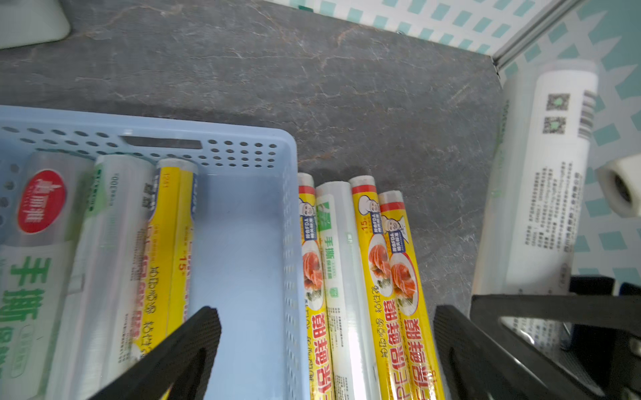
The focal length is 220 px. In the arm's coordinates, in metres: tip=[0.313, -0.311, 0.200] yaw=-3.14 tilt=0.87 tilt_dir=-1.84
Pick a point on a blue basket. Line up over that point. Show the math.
Blue basket: pixel (245, 257)
Going straight down, the gripper lands at: (276, 297)
Error right in the image ≈ -0.038 m
Error up in the image ≈ 0.041 m
Image right, in the arm's axes = (cos(yaw), sin(yaw)) = (cos(-3.14), sin(-3.14)) = (-1.000, -0.002)
Image up, in the arm's axes = (-sin(yaw), cos(yaw)) = (0.002, -1.000)
Move = error right * image right + error up * image up = -0.038 * (-1.000, -0.002) + 0.041 * (0.002, -1.000) = (0.038, -0.041) m
Goal = tip + move = (0.313, -0.311) + (0.038, -0.041) = (0.351, -0.352) m
Length of the move = sqrt(0.038^2 + (-0.041)^2) = 0.056 m
Already lined up (within 0.02 m)? 0.056 >= 0.02, so no
